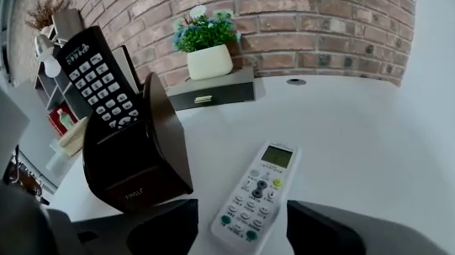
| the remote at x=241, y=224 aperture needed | 4.5cm |
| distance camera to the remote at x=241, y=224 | 9.7cm |
